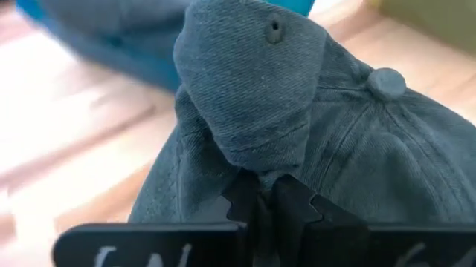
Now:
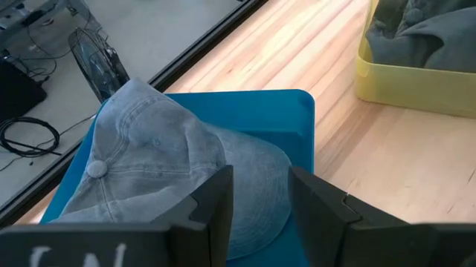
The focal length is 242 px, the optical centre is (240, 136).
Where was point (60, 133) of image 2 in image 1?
out of view
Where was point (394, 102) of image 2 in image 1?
[396, 10]
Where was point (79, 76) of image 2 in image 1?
out of view
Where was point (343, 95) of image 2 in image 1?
out of view
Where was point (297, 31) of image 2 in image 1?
out of view
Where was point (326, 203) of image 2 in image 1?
on the gripper
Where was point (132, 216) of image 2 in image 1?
out of view
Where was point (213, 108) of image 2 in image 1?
out of view
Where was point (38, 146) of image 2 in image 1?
out of view
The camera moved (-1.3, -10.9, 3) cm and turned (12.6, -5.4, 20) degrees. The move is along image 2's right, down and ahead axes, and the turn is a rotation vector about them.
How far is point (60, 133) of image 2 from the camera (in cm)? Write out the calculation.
Match in image 1: out of view, so can't triangulate
Estimated depth ~ 164.4 cm
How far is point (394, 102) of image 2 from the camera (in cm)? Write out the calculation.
Match in image 1: (396, 10)
Lens distortion: small
Without the rotation = (396, 10) rotated by (-12.6, 5.4, -20) degrees = (369, 20)
Shift in y = 20 - 102 = -82 px
Pixels from centre = 20 - 136 = -116 px
Depth = (focal length * move down - pixels from centre * move ahead) / shift = (242 * (-10.9) - (-116) * 3) / (-82) = (-2637.8 - (-348)) / (-82) = -2289.8 / (-82) = 27.9 cm
